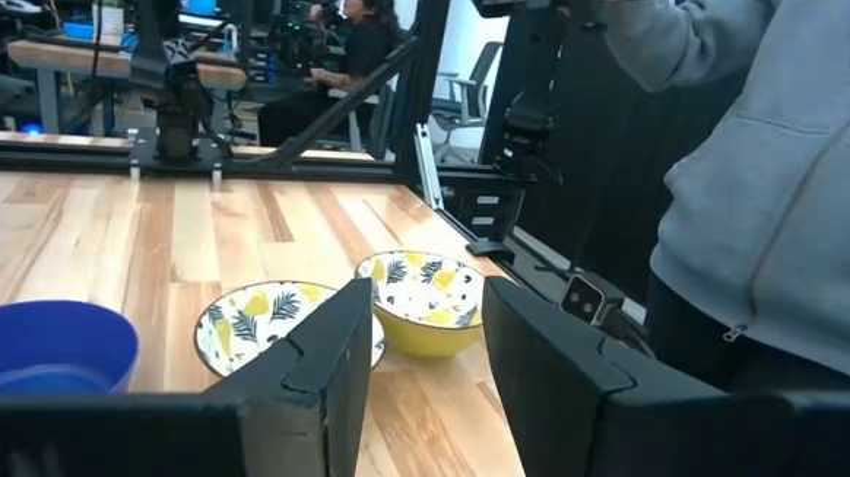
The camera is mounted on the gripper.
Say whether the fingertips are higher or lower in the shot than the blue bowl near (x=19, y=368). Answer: higher
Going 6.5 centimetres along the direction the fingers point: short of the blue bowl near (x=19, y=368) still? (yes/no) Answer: yes
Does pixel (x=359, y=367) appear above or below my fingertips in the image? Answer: below
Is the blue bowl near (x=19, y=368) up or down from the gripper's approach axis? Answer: down
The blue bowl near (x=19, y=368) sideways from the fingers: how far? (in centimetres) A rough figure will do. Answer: left 25
